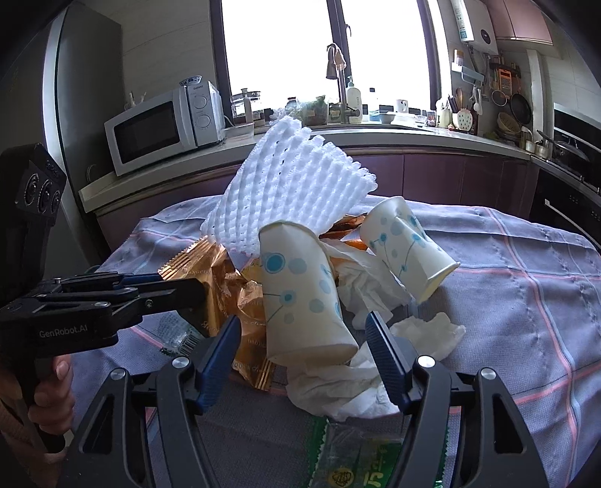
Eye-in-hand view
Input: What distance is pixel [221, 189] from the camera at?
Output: Roughly 23.5 inches
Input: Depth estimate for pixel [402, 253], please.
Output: Roughly 5.8 inches
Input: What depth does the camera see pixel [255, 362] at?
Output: Roughly 5.4 inches
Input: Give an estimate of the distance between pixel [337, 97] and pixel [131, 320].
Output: Roughly 46.6 inches
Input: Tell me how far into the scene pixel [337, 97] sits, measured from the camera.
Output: Roughly 35.7 inches
